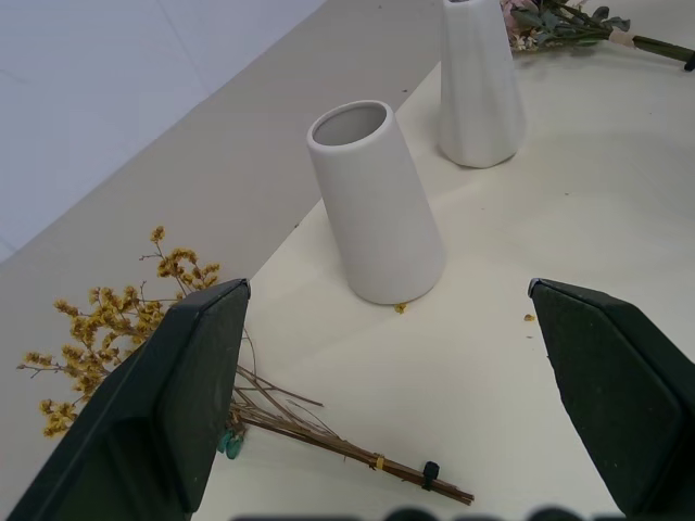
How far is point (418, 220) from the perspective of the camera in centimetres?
30.1

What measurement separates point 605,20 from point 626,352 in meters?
0.559

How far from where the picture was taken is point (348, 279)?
0.337m

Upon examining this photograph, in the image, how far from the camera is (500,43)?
338 millimetres

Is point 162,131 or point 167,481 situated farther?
point 162,131

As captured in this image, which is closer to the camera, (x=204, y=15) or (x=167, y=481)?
(x=167, y=481)

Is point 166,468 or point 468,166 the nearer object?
point 166,468

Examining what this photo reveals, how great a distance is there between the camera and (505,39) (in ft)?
1.120

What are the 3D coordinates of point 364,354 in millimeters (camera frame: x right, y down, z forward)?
(13, 68, 316)

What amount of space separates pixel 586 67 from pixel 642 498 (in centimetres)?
51.4

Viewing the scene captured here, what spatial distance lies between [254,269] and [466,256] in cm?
19.8

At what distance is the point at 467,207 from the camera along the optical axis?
382 mm

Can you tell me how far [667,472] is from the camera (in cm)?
6.3

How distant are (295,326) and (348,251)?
0.297 ft

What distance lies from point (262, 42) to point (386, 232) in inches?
26.74

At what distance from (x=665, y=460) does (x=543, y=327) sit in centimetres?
4.0

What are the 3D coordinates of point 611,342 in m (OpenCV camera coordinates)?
(0.046, 0.014, 0.073)

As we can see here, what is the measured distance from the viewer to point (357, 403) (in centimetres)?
29.2

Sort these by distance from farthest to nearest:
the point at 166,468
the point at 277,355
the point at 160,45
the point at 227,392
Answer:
1. the point at 160,45
2. the point at 277,355
3. the point at 227,392
4. the point at 166,468

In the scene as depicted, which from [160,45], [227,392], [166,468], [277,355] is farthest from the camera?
[160,45]

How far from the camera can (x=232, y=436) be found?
0.298m

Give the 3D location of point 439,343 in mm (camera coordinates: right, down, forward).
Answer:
(65, 58, 303)

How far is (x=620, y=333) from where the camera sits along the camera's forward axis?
71 millimetres
